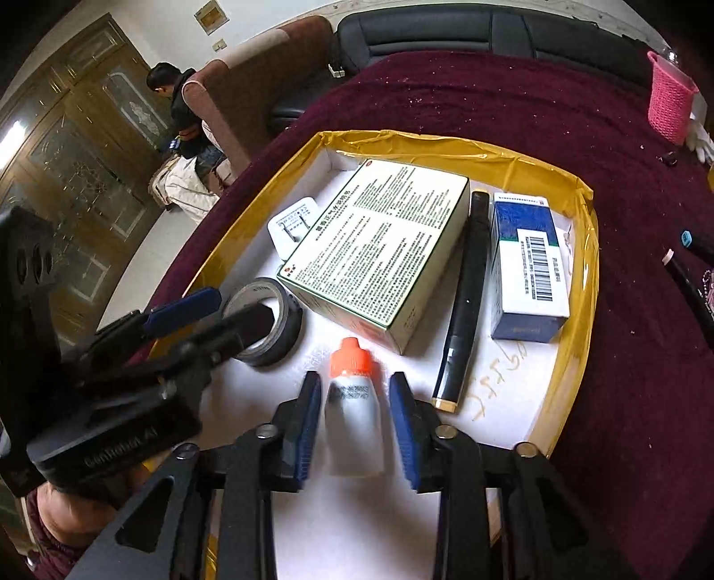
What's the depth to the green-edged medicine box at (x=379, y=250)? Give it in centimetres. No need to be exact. Approximately 13 cm.
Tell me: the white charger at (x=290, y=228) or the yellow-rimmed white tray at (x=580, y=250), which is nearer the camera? Closer: the yellow-rimmed white tray
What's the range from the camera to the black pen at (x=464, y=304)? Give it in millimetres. 134 mm.
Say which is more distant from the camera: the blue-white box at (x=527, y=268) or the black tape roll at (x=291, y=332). The black tape roll lies farther out.
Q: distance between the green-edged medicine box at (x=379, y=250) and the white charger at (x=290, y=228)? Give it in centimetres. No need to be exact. Looks like 8 cm.
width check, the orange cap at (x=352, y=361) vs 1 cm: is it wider yes
